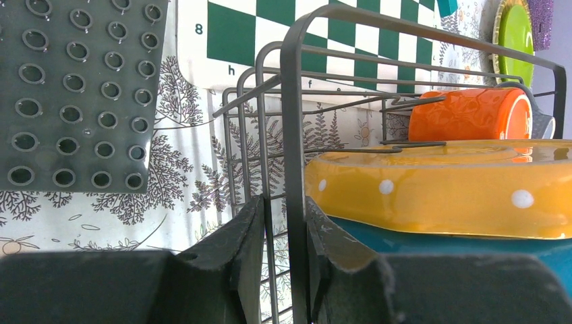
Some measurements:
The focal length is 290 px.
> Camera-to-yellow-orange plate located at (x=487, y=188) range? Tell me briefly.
11.3 cm.
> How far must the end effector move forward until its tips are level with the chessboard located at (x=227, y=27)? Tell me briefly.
12.1 cm in the pointing direction.
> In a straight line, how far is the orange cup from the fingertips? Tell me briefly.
Around 21.9 cm, I'd say.
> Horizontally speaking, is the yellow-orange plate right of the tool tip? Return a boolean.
true
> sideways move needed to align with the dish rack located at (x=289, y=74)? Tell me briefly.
0.3 cm right.
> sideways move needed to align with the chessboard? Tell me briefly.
Roughly 4.0 cm left for the chessboard.
